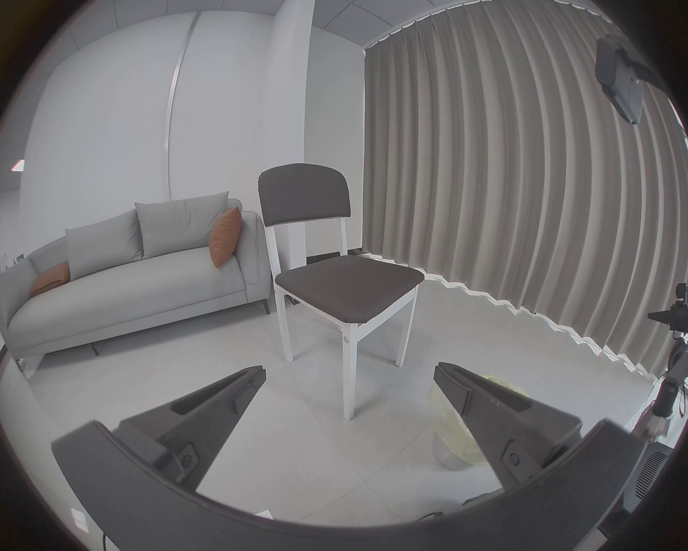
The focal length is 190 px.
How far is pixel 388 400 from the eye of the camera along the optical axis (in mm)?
606

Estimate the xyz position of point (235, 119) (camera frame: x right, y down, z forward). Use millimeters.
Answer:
(-921, -1323, 1122)

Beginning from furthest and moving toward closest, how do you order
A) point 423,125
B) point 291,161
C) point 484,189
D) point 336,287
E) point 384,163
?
point 384,163 → point 423,125 → point 484,189 → point 291,161 → point 336,287

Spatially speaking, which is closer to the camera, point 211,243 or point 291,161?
point 211,243

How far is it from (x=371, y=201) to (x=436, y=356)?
6.282ft

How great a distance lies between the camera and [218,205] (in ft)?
3.777

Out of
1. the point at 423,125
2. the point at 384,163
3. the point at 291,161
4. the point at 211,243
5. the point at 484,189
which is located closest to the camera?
the point at 211,243

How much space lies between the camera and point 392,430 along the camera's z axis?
0.496 meters

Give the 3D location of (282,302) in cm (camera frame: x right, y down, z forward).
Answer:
(-23.1, 9.5, 66.7)

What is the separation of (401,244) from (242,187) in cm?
163.8

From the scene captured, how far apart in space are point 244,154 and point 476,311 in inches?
86.99

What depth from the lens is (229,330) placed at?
957mm

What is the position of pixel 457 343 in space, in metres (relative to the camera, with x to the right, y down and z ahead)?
(0.607, 0.361, 0.870)

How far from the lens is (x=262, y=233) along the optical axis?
94.5cm

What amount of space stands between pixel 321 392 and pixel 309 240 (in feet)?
5.327

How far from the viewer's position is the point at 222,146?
45.92 inches

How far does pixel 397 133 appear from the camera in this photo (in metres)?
1.613

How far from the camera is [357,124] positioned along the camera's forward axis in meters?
1.864

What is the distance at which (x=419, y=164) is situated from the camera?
1505 millimetres

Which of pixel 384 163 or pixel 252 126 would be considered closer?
pixel 252 126

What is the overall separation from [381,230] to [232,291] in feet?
5.729

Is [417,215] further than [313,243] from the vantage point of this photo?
No

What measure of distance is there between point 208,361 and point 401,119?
2.519 metres
